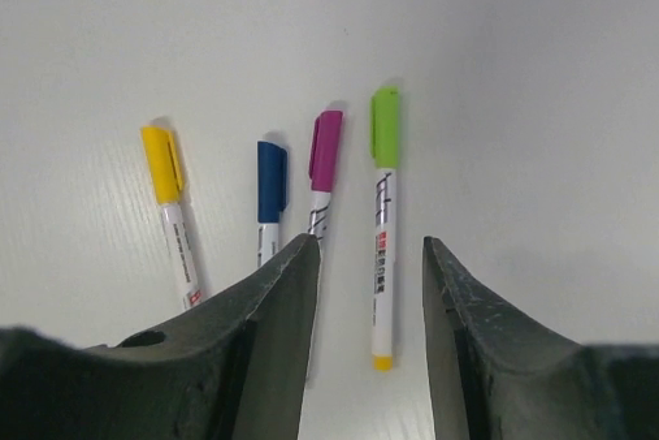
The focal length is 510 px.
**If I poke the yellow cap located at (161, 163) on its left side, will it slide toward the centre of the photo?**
Yes.

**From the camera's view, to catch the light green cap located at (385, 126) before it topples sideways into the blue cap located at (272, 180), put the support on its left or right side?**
Left.

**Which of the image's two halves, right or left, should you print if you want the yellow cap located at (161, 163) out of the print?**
Right.

